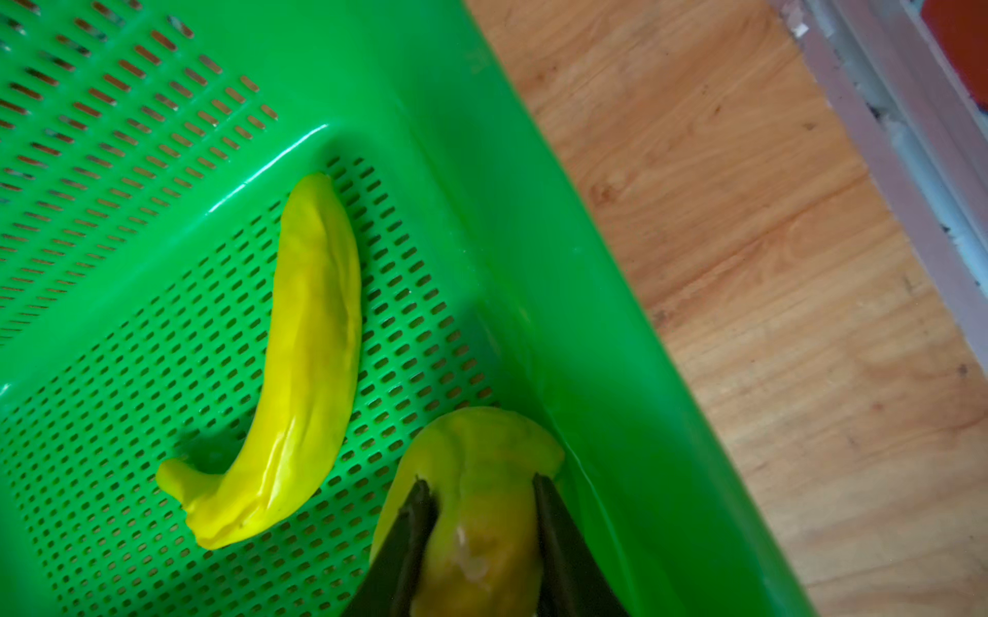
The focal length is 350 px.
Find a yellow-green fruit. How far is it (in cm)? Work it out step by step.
Location: (238, 502)
Opposite edges: (206, 548), (354, 240)
Size in the image = √((354 − 206)² + (548 − 240)²) = 342 px
Real size ≈ 13.1 cm
Distance = focal length × real size / size in the image = 350 × 13.1 / 342 = 13.4 cm
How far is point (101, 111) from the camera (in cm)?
11.3
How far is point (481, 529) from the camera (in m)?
0.073
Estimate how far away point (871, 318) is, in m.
0.126
